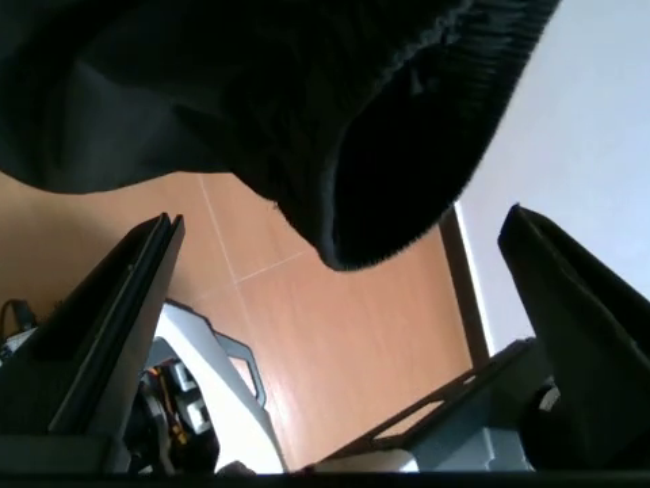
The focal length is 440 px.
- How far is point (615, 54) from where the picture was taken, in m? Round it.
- 1.06m
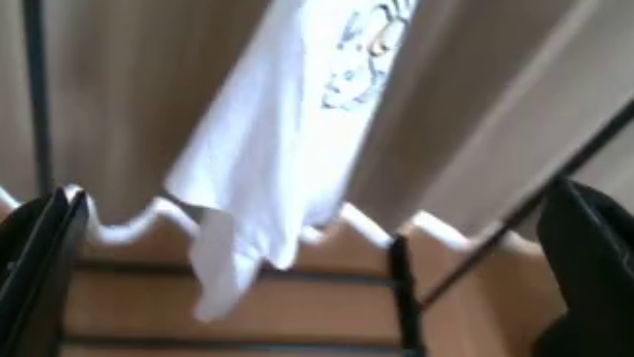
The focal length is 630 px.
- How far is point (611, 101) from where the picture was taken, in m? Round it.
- 1.16m
